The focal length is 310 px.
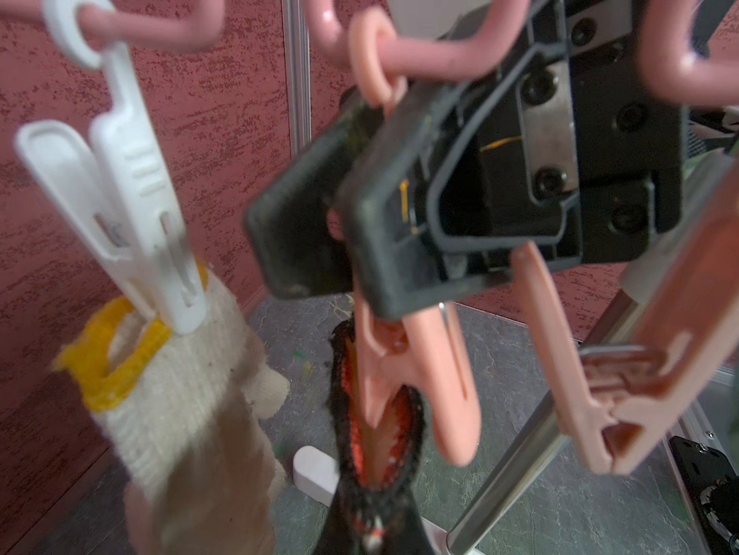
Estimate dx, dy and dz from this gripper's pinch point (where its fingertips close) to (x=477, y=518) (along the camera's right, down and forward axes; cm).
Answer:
(9.0, 13.9, 16.5)

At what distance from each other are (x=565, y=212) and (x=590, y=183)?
1.8 centimetres

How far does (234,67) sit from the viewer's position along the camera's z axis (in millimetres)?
448

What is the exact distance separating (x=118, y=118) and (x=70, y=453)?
1.585 ft

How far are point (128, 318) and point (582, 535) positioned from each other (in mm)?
524

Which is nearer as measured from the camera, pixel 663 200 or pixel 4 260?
pixel 663 200

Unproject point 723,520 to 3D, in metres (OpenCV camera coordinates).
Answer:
(0.438, 0.280, 0.383)

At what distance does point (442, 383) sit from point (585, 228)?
64 mm

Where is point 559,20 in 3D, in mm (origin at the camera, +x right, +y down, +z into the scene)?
(43, -54, 69)

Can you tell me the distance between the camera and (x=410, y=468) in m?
0.067

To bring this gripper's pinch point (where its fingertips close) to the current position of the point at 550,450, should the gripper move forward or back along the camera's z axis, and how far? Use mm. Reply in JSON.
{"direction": "forward", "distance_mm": 90}

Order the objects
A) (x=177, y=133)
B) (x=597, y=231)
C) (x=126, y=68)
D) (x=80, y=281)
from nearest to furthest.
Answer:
(x=126, y=68), (x=597, y=231), (x=80, y=281), (x=177, y=133)

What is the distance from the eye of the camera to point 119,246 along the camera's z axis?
0.074 meters

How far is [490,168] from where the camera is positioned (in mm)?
80

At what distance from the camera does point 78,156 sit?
67 mm

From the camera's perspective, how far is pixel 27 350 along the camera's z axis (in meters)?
0.299

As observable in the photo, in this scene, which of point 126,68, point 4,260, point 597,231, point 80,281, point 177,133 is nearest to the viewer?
point 126,68

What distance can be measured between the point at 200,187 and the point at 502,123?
1.524 ft

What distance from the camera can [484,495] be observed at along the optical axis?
245mm

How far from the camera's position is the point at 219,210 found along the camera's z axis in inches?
19.33

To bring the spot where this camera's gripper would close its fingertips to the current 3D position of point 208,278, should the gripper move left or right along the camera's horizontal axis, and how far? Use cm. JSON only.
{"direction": "left", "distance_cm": 4.8}

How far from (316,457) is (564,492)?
0.333 metres

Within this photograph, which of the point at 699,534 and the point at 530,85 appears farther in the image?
the point at 699,534

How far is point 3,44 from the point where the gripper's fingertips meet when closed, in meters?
0.371

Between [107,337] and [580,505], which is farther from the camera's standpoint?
[580,505]

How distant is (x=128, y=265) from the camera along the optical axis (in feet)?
0.248

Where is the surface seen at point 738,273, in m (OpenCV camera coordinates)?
(0.058, -0.001, 0.048)
